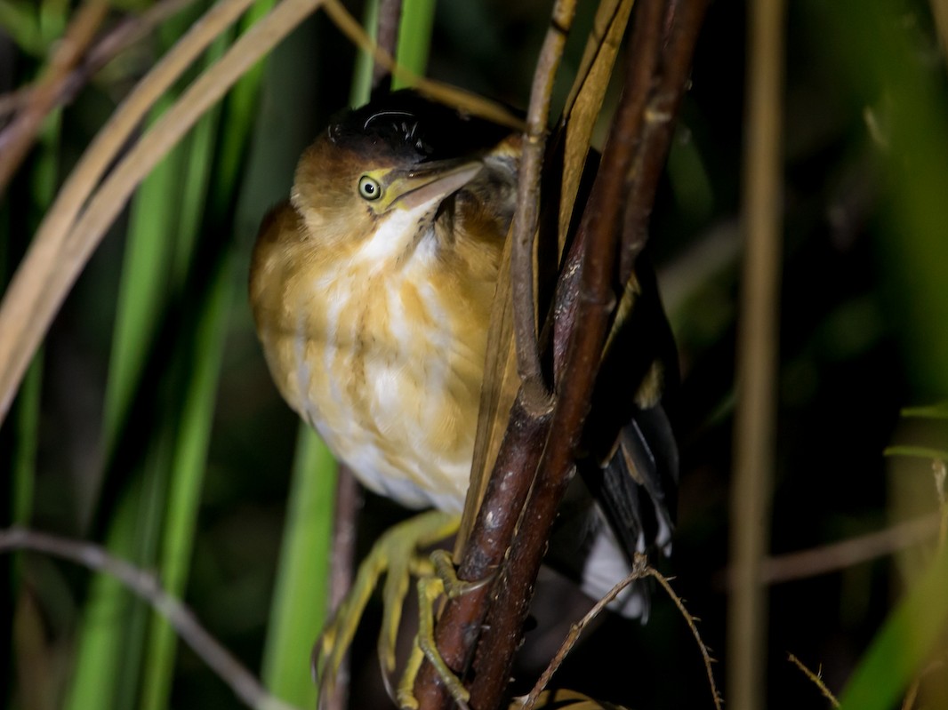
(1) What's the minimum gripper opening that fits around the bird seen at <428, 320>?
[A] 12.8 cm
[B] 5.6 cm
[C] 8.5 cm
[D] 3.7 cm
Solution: [A]
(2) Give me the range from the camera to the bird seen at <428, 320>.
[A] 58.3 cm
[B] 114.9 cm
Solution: [A]
